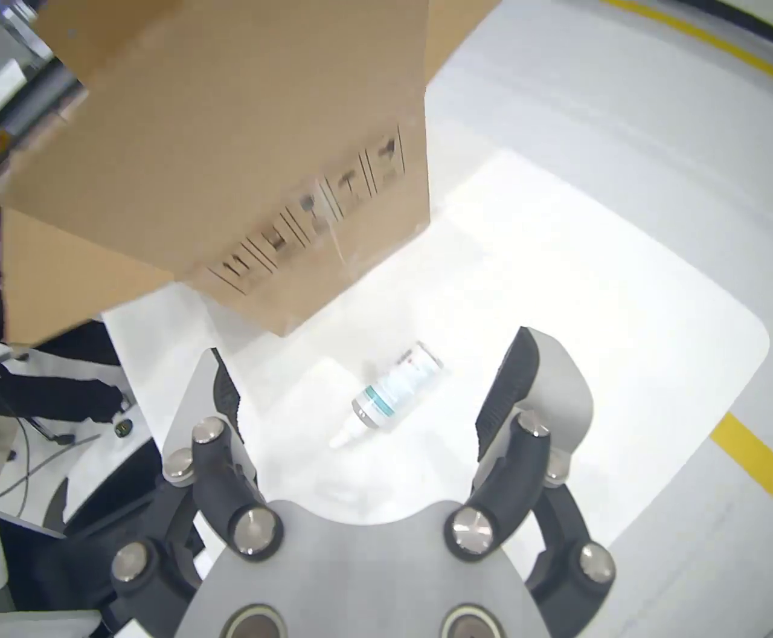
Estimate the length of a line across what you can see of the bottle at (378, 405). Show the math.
Real span: about 13.5 cm
Edge pixels: (332, 447), (435, 356)
Span in pixels = sqrt((435 - 332)^2 + (447 - 356)^2) = 137 px
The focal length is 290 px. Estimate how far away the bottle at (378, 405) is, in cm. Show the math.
Depth = focal length * real span / span in pixels = 290 * 13.5 / 137 = 28.6 cm
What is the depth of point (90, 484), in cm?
65.6
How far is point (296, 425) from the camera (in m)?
0.32
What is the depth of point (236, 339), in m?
0.37
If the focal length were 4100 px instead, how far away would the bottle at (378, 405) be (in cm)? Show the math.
Depth = focal length * real span / span in pixels = 4100 * 13.5 / 137 = 404.0 cm
